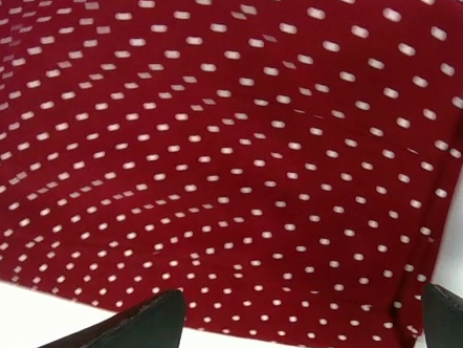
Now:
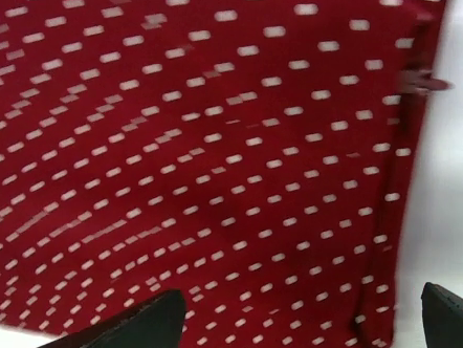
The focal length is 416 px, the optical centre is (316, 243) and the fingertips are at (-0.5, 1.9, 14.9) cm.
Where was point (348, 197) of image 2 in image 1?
[400, 190]
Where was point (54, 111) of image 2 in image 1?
[129, 85]
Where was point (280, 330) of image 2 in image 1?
[316, 311]
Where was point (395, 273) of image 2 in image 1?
[435, 263]
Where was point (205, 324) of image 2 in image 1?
[242, 301]
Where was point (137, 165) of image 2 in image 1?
[199, 143]
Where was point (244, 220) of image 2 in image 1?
[296, 204]
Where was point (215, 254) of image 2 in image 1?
[263, 233]
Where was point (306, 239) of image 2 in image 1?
[354, 226]
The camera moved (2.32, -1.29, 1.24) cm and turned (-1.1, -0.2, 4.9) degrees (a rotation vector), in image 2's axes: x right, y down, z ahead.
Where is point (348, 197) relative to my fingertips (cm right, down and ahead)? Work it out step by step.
Same point in image 1: (400, 190)
Lens distortion: small
With the camera's turn undone = (400, 190) rotated by (1.1, 0.2, -4.9) degrees = (397, 175)
Disparity in x = 397 - 348 = 49 px
Pixels from centre = 397 - 316 = 81 px
Depth = (focal length * move right - pixels from centre * move ahead) / disparity = (416 * 2.32 - 81 * 1.24) / 49 = (965.12 - 100.44) / 49 = 864.68 / 49 = 17.6 cm
Right of the camera = (x - centre x) * depth / focal length = (348 - 316) * 17.6 / 416 = 1.4 cm
Down from the camera = (y - centre y) * depth / focal length = (197 - 243) * 17.6 / 416 = -1.9 cm
Offset = (right, down, depth) - fingertips = (1.4, -1.9, 17.6) - (-0.5, 1.9, 14.9) = (1.9, -3.8, 2.7) cm
Between the fingers? no
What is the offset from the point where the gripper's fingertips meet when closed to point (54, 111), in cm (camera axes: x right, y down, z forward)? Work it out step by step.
Same point in image 1: (129, 85)
Lens distortion: small
With the camera's turn undone = (129, 85) rotated by (1.1, 0.2, -4.9) degrees = (116, 93)
Disparity in x = 116 - 54 = 62 px
Pixels from centre = 116 - 316 = -200 px
Depth = (focal length * move right - pixels from centre * move ahead) / disparity = (416 * 2.32 - (-200) * 1.24) / 62 = (965.12 - (-248)) / 62 = 1213.12 / 62 = 19.6 cm
Right of the camera ≈ -12.5 cm
Down from the camera ≈ -6.3 cm
Offset = (right, down, depth) - fingertips = (-12.5, -6.3, 19.6) - (-0.5, 1.9, 14.9) = (-12.0, -8.2, 4.7) cm
Between the fingers? no
